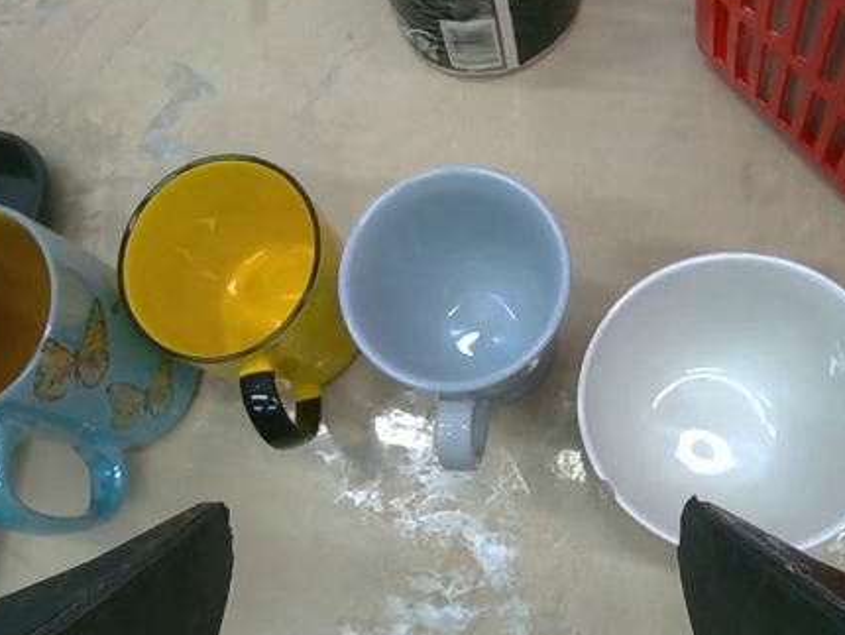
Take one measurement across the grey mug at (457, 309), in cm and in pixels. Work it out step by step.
Real size ≈ 8.2 cm
Opposite edges: (378, 366), (563, 234)
Size in the image = √((563 − 378)² + (366 − 234)²) = 227 px
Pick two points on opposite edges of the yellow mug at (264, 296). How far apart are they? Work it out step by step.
Real size ≈ 11.2 cm
Opposite edges: (149, 195), (345, 367)
Size in the image = √((345 − 149)² + (367 − 195)²) = 261 px
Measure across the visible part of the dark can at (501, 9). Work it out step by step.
Real size ≈ 9.1 cm
Opposite edges: (394, 9), (578, 9)
Size in the image = 578 − 394 = 184 px
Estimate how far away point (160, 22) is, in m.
0.435
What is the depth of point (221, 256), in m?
0.371
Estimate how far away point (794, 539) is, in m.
0.266
